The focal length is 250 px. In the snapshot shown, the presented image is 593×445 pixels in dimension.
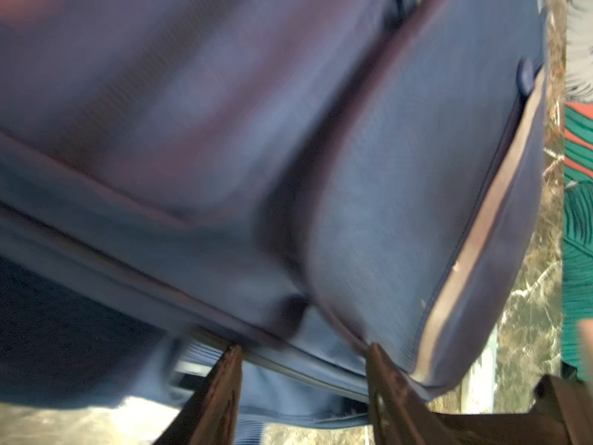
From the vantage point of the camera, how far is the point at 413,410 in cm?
6.4

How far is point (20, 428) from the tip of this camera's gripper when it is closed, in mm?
136

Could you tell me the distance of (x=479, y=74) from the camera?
0.14m

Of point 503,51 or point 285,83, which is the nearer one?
point 285,83

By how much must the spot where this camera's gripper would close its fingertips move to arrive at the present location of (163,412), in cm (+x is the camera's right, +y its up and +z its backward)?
(-7.8, -5.3, -5.2)

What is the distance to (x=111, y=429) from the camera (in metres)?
0.14

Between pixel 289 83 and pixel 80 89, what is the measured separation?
0.188 feet

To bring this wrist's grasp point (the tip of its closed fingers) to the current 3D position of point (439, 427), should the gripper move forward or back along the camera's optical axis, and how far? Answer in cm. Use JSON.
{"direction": "back", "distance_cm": 3.6}

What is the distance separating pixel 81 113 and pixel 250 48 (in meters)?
0.05

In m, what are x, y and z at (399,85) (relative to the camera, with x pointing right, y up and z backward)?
(0.044, 0.054, -0.102)

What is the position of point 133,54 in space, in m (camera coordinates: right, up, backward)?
(-0.045, 0.044, -0.069)

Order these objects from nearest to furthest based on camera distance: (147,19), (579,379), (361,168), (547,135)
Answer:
(147,19) < (361,168) < (579,379) < (547,135)

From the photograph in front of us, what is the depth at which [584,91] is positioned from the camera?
18.11 inches

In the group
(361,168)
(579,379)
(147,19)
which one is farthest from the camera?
(579,379)

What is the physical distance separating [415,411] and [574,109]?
714mm

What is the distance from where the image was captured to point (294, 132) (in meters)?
0.08

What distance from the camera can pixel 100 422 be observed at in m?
0.13

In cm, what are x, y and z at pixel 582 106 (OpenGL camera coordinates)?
(55.8, 21.1, -46.5)

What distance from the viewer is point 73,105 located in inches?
2.57

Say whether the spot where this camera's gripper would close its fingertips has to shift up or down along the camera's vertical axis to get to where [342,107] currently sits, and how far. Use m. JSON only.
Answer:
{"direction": "up", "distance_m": 0.088}

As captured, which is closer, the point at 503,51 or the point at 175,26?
the point at 175,26

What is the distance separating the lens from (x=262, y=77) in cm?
7.9

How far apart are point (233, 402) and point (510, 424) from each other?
0.13 metres

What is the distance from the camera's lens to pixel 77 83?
6.5 cm

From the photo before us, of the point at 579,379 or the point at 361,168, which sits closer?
the point at 361,168

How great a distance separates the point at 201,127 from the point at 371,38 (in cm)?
7.4
